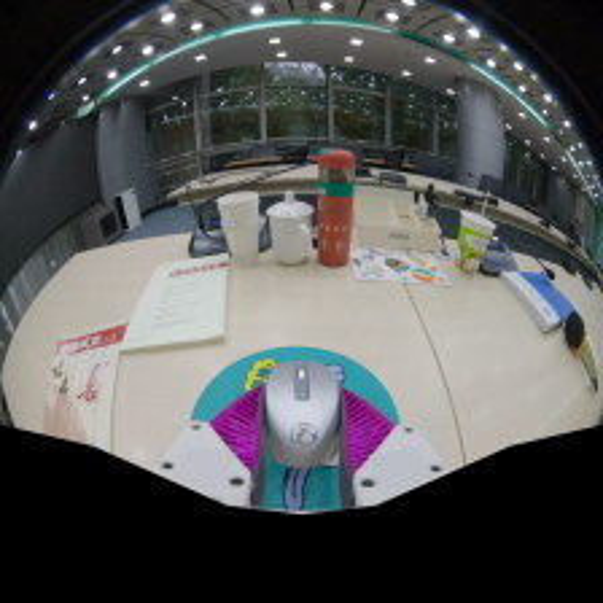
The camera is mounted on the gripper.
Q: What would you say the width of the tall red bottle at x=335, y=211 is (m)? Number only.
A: 0.057
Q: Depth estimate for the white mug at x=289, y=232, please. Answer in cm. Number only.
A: 41.2
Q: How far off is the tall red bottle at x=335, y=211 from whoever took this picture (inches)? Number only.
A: 15.4
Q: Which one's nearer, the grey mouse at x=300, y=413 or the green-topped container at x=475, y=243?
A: grey mouse
